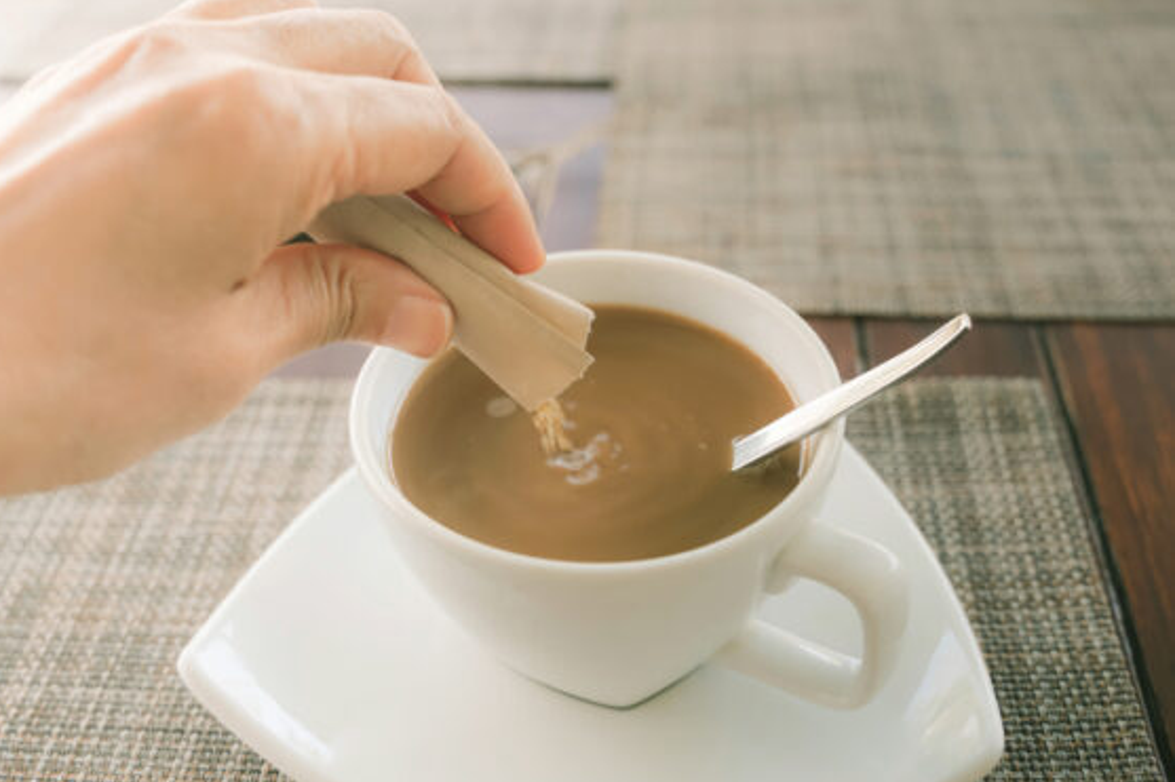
[INFO] the white coffee cup at (x=676, y=589) depth: 29 centimetres.
[INFO] the white coffee cup at (x=676, y=589) span across: 8 centimetres.
[INFO] the metal spoon at (x=842, y=397) depth: 31 centimetres.
